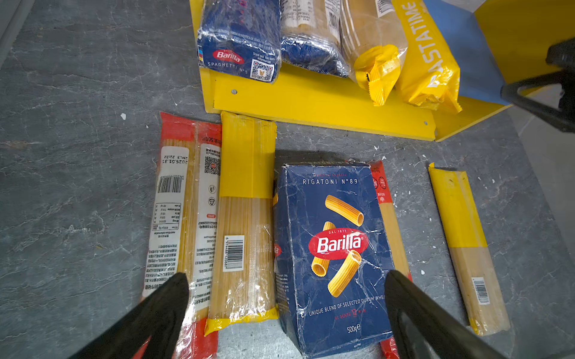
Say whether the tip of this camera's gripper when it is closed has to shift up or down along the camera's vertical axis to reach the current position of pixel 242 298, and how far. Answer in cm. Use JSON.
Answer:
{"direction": "down", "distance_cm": 8.7}

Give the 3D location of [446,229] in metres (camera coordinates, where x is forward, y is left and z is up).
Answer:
(0.387, -0.307, -0.103)

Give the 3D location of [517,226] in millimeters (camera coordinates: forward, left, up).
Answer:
(463, -531, -116)

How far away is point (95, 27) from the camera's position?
32.0cm

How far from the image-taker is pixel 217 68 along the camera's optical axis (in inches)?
7.08

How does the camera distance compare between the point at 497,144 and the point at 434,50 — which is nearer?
the point at 434,50

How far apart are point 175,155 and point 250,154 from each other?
9.7 cm

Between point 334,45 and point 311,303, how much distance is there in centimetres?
25.9

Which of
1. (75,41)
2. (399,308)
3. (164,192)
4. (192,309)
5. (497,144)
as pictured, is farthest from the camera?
(497,144)

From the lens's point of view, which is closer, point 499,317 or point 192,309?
point 192,309

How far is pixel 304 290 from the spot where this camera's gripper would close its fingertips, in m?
0.153

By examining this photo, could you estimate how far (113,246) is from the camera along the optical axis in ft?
0.797

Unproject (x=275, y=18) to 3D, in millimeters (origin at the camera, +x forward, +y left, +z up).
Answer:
(180, 11, 130)

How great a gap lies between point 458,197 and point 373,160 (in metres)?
0.182

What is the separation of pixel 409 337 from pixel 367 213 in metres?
0.213

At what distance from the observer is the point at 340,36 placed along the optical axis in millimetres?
232

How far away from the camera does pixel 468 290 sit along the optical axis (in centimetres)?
34.9

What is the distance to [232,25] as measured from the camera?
15.8 centimetres

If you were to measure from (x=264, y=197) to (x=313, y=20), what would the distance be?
0.203 meters

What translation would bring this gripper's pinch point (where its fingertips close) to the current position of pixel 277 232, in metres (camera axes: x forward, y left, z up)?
(0.157, 0.011, -0.019)

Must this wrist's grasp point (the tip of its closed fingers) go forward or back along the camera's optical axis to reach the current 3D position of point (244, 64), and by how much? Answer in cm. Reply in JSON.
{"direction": "forward", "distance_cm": 8.1}

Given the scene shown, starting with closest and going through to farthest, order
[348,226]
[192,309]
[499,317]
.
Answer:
1. [192,309]
2. [348,226]
3. [499,317]

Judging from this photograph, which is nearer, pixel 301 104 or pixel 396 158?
pixel 301 104

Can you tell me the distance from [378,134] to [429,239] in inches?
8.41

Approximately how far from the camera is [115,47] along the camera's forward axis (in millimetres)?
319

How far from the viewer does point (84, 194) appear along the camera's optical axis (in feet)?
0.822

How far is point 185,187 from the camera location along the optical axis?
0.834 feet
